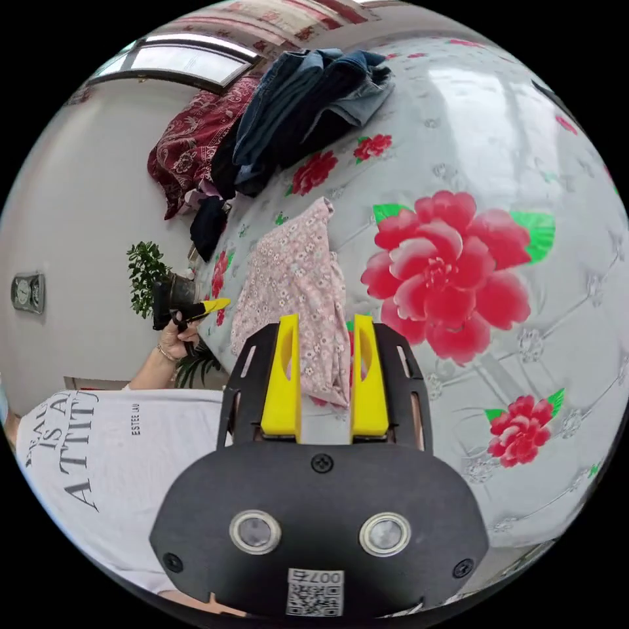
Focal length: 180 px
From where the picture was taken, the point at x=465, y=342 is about 15.0 cm away.
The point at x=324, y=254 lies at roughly 21.8 cm from the camera.
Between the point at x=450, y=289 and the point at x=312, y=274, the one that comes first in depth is the point at x=450, y=289.
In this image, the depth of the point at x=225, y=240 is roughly 71.0 cm.
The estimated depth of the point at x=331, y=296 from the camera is 22.2 cm.
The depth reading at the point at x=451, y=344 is 16.0 cm.
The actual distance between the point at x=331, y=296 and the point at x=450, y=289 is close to 13.7 cm.
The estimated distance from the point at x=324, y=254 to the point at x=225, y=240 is 69.4 cm.
